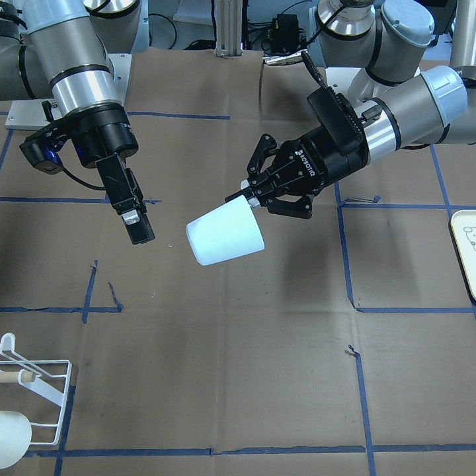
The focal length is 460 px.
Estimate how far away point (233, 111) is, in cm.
110.1
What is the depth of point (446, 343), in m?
0.839
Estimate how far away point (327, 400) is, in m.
0.780
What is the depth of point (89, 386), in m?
0.771
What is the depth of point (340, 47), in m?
0.935
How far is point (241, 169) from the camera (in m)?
1.015
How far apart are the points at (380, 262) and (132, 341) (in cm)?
49.6
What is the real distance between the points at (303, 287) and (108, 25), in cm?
64.4
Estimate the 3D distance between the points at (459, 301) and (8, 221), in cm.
90.1
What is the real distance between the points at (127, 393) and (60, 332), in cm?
16.9
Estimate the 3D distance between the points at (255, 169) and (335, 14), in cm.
46.5
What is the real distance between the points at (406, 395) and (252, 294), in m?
0.324
